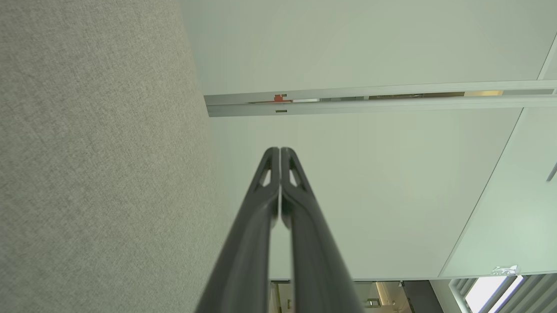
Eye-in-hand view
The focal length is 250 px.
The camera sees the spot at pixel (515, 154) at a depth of 764 millimeters.
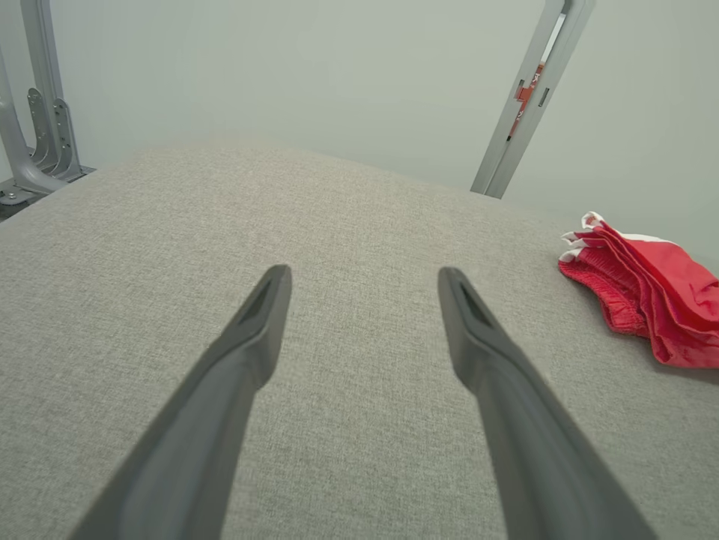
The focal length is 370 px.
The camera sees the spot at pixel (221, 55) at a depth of 727 millimeters.
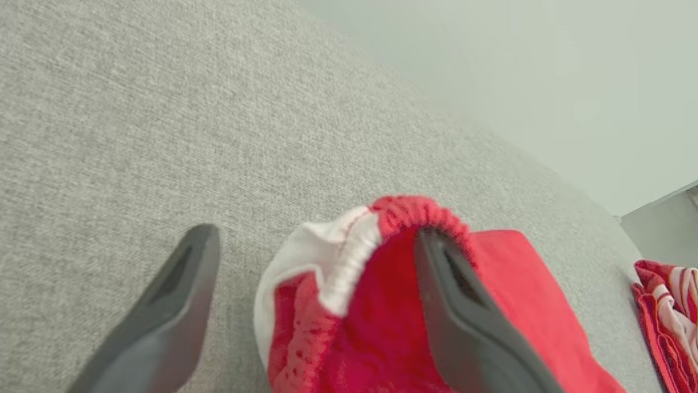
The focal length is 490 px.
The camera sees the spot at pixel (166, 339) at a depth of 74 millimeters.
